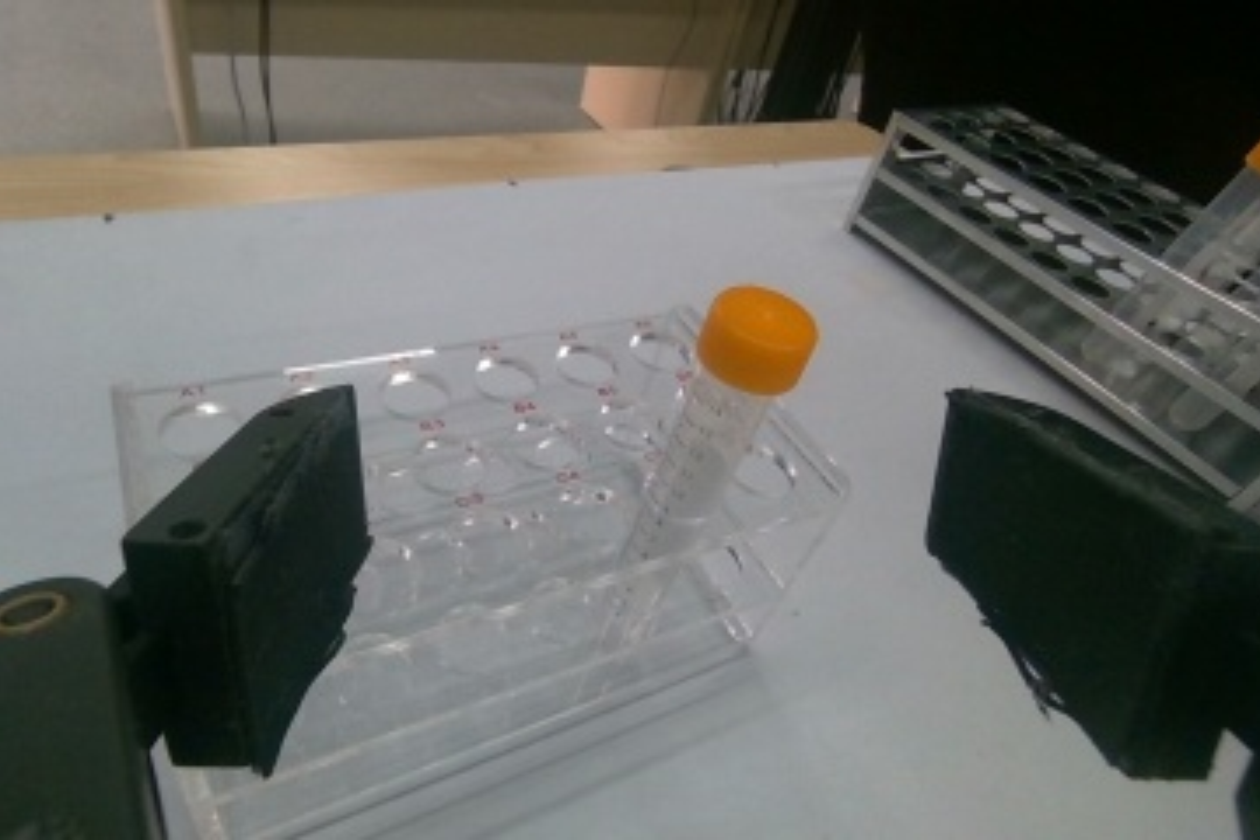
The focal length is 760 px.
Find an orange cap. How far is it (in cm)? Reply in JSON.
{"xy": [757, 337], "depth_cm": 13.7}
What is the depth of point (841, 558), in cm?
26.7
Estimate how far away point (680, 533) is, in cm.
17.2
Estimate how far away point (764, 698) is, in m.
0.22
